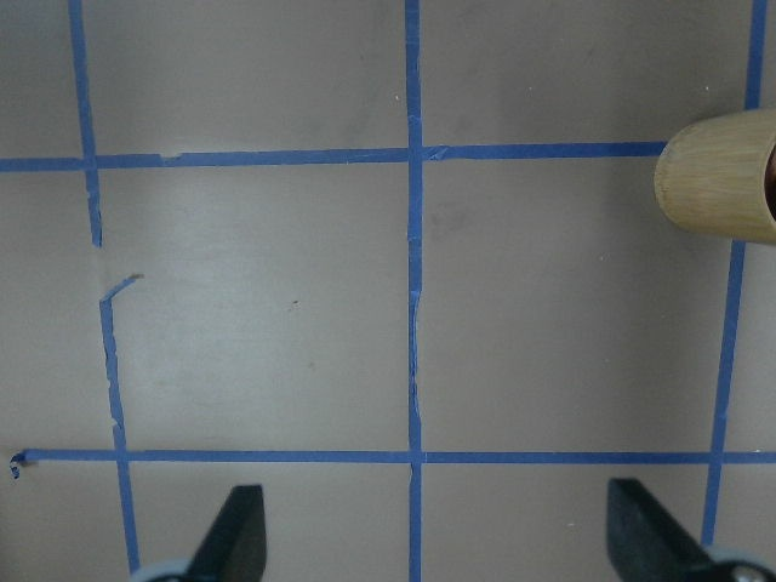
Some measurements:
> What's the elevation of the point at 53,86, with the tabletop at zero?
Its height is 0.000m.
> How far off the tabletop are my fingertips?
The drop is 0.278m.
